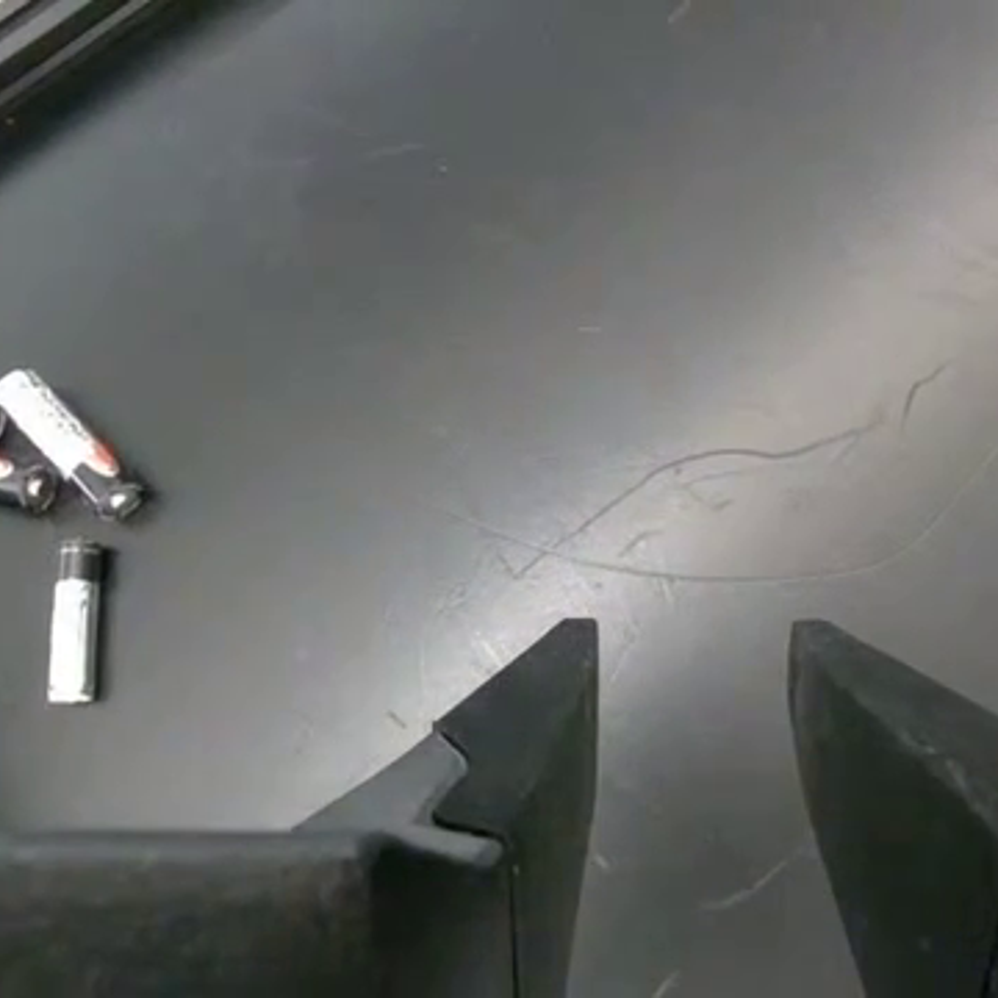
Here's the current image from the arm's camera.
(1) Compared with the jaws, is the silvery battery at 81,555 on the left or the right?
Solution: Confirmed: left.
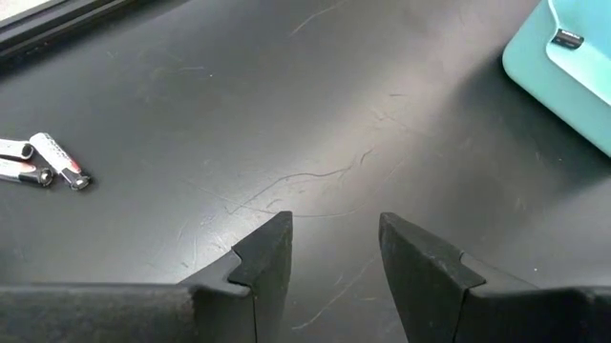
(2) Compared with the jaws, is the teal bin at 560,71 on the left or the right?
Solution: Confirmed: right.
